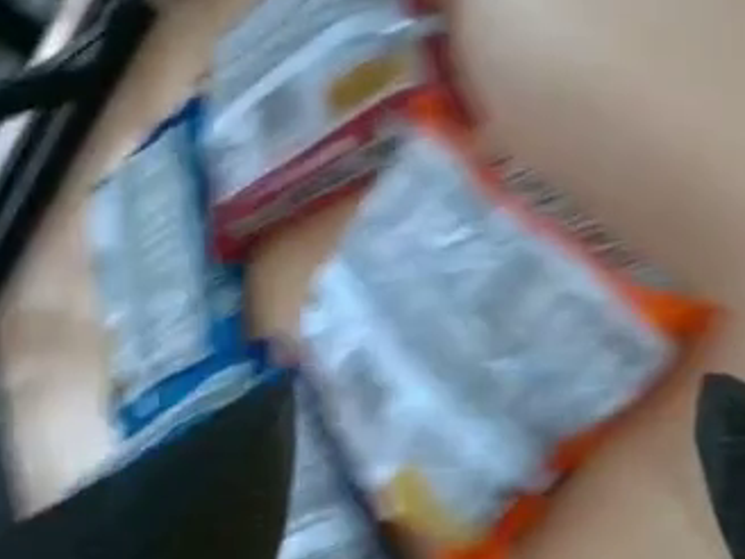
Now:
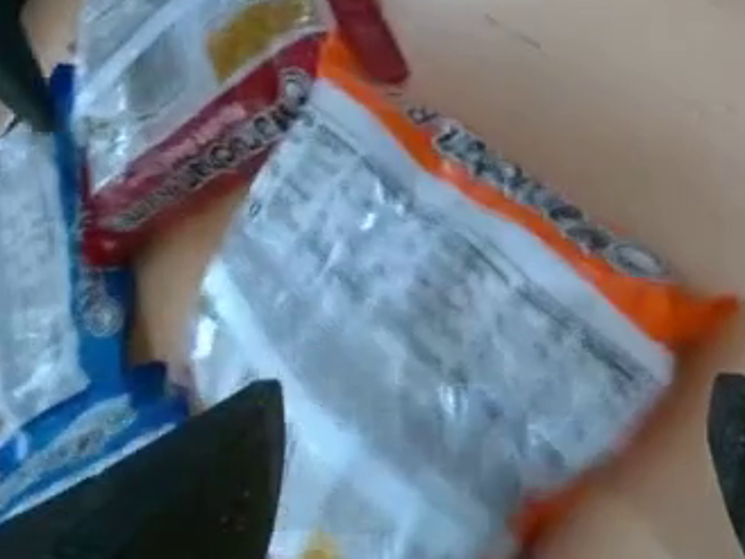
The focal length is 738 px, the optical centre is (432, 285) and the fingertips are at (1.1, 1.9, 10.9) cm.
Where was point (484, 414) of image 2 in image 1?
[530, 380]
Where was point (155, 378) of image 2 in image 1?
[265, 352]
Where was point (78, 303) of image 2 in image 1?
[205, 289]
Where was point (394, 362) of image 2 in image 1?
[466, 340]
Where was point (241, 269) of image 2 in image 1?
[351, 270]
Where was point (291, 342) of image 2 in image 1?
[391, 324]
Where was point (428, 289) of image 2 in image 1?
[493, 289]
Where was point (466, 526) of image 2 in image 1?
[513, 459]
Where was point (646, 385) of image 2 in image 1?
[652, 362]
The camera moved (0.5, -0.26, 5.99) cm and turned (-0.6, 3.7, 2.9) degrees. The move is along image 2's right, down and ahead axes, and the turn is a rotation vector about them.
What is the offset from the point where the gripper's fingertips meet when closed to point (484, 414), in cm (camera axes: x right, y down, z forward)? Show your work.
In image 1: (530, 380)
Lens distortion: small
Without the rotation = (530, 380) rotated by (0.6, -3.7, -2.9) degrees = (486, 368)
Parallax in y = 368 - 414 = -46 px
Pixels from centre = 368 - 285 = 83 px
Depth = (focal length * move down - pixels from centre * move ahead) / parallax = (738 * (-0.26) - 83 * 5.99) / (-46) = (-191.88 - 497.17) / (-46) = -689.05 / (-46) = 15.0 cm
Right of the camera = (x - centre x) * depth / focal length = (484 - 432) * 15.0 / 738 = 1.1 cm
Down from the camera = (y - centre y) * depth / focal length = (414 - 285) * 15.0 / 738 = 2.6 cm
From the fingertips = (right, down, depth) - fingertips = (1.1, 2.6, 15.0) - (1.1, 1.9, 10.9) = (0.0, 0.7, 4.1) cm
Between the fingers? no
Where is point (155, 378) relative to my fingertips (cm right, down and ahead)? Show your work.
In image 1: (265, 352)
Lens distortion: small
Without the rotation = (265, 352) rotated by (0.6, -3.7, -2.9) degrees = (218, 355)
Parallax in x = 218 - 155 = 63 px
Pixels from centre = 218 - 432 = -214 px
Depth = (focal length * move right - pixels from centre * move ahead) / parallax = (738 * 0.5 - (-214) * 5.99) / 63 = (369 - (-1281.86)) / 63 = 1650.86 / 63 = 26.2 cm
Right of the camera = (x - centre x) * depth / focal length = (155 - 432) * 26.2 / 738 = -9.8 cm
Down from the camera = (y - centre y) * depth / focal length = (378 - 285) * 26.2 / 738 = 3.3 cm
From the fingertips = (right, down, depth) - fingertips = (-9.8, 3.3, 26.2) - (1.1, 1.9, 10.9) = (-10.9, 1.4, 15.3) cm
Between the fingers? no
